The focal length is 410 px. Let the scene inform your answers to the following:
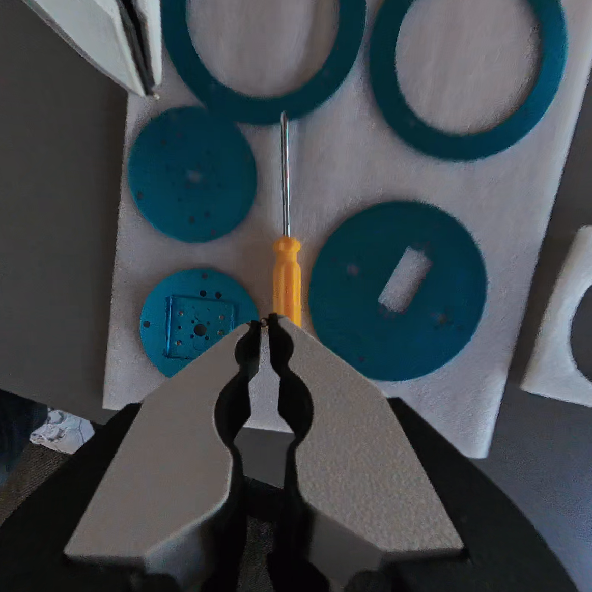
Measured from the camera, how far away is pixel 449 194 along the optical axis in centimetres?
29.1

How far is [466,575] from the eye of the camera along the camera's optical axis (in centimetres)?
5.7

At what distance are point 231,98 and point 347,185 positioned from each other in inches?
3.52

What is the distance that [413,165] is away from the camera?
0.288 m

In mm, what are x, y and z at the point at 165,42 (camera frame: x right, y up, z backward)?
(-81, 149, -269)

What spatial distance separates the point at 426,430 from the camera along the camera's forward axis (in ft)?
0.283

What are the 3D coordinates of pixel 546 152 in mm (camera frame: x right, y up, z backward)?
(161, 88, -296)

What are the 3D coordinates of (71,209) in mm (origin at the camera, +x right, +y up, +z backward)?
(-148, 53, -270)

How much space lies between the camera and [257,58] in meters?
0.276

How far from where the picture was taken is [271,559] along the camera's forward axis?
83.2 centimetres

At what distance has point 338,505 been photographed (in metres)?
0.067

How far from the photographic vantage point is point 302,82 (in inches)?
11.00

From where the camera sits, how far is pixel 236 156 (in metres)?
0.275

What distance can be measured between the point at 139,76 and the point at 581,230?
0.287m
